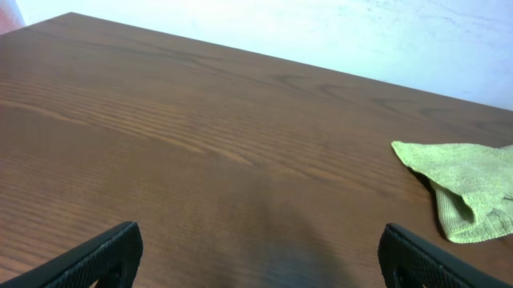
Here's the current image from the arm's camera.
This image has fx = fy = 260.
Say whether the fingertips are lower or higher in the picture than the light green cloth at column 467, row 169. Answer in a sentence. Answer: The fingertips are lower in the picture.
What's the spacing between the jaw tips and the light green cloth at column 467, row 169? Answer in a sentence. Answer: The light green cloth at column 467, row 169 lies roughly 42.5 cm from the fingertips.
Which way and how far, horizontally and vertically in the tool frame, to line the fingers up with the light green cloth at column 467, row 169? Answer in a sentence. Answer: The in-plane displacement from the gripper axis to the light green cloth at column 467, row 169 amounts to 31.2 cm right and 12.9 cm down.
